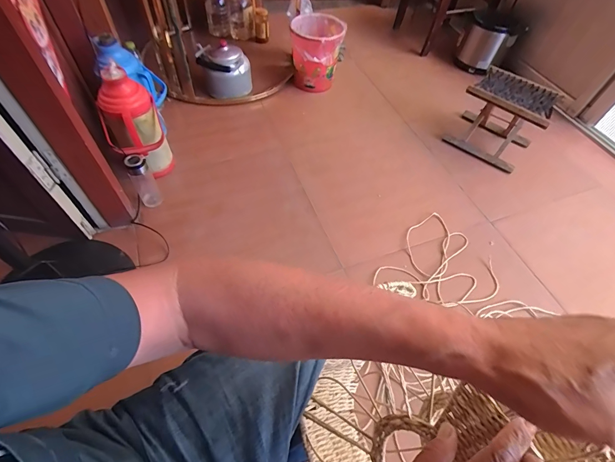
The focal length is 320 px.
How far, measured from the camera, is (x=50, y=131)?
2.476 ft

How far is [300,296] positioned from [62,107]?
2.496ft

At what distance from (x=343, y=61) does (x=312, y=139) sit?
0.67 meters

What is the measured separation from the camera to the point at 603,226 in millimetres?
1189

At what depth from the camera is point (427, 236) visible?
1.12 metres

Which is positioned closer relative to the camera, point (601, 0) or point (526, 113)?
point (526, 113)

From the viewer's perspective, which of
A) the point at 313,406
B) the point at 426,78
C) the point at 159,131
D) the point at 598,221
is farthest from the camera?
the point at 426,78

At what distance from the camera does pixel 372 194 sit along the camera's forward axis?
3.946ft

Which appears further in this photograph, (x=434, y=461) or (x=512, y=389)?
(x=434, y=461)

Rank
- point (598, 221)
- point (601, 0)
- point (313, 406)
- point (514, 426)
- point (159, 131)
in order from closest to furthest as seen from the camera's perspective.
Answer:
point (514, 426) < point (313, 406) < point (159, 131) < point (598, 221) < point (601, 0)

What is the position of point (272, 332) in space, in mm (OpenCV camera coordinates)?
(-27, 80, 254)

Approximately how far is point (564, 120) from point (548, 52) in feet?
1.09

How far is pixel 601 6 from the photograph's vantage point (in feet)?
4.37

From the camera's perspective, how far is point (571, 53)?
1430 mm

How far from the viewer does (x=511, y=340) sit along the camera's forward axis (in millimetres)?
201

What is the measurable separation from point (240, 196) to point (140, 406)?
33.68 inches

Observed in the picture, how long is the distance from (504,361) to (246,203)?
42.03 inches

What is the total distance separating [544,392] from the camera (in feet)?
0.60

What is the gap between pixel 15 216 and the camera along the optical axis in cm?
93.4

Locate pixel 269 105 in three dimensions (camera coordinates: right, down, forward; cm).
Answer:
(-16.3, -53.7, 139.1)

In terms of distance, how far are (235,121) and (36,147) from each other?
27.98 inches

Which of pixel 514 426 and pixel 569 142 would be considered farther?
pixel 569 142

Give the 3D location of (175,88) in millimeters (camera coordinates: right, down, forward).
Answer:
(-582, -626, 1424)
